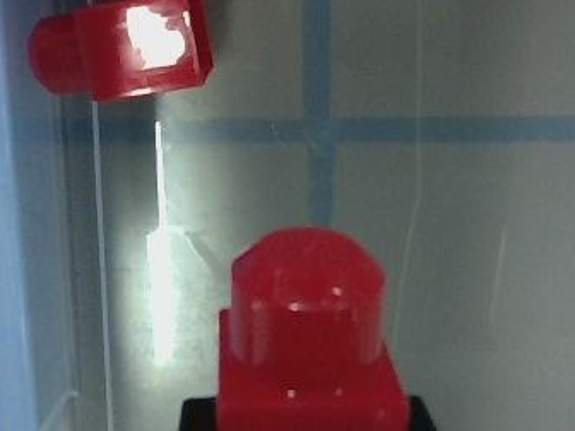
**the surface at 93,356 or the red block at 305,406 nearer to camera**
The red block at 305,406.

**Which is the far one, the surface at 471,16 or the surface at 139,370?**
The surface at 139,370.

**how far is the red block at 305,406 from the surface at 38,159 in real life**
18.4 cm.

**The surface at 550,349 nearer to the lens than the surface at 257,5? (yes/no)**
No.

